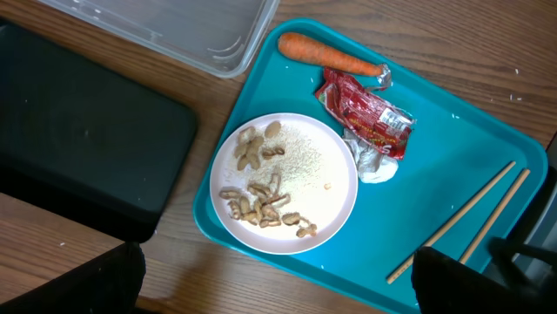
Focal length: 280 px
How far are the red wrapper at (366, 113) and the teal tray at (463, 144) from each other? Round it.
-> 6 in
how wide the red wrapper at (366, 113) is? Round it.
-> 2 in
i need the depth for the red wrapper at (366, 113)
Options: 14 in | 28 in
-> 14 in
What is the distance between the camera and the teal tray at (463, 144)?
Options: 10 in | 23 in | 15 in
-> 15 in
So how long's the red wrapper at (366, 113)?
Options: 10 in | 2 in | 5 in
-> 5 in
